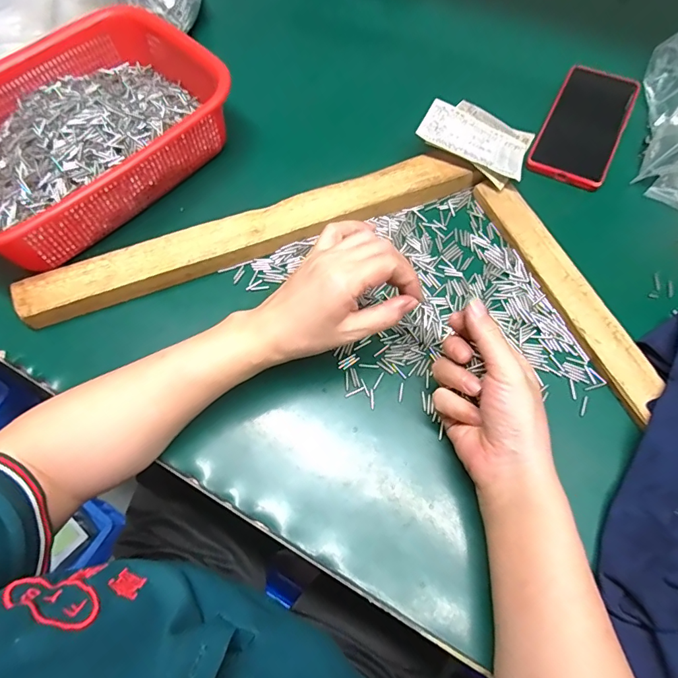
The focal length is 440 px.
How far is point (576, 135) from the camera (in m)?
0.469
